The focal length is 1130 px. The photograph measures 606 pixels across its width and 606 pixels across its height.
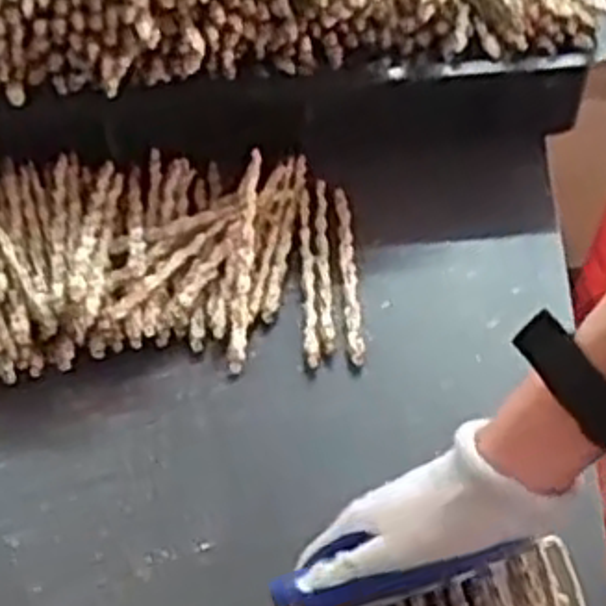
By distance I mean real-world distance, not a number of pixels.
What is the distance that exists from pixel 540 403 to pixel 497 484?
43mm

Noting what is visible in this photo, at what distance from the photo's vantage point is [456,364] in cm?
73.1

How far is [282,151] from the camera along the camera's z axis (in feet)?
2.735

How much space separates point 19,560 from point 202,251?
24.1 centimetres

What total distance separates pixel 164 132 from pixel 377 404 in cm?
25.6

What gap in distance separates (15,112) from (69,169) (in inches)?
2.06

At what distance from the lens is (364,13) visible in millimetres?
799

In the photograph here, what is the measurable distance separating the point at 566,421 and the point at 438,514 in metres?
0.073

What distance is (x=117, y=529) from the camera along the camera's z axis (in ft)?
2.185

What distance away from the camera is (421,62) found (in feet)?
2.725

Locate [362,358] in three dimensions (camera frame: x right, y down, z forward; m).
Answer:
(0.039, 0.037, 0.737)

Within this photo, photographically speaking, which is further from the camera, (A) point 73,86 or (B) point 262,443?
(A) point 73,86

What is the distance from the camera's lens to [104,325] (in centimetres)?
73.0

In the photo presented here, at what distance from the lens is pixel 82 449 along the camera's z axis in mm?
706

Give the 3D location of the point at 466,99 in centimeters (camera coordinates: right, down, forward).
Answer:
(11.5, -14.1, 82.2)

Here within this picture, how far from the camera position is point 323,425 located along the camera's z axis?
716 mm

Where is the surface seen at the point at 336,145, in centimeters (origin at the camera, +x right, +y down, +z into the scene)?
(2.5, -11.3, 84.8)

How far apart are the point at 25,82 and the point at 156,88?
0.088 metres

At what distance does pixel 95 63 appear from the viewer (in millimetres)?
784
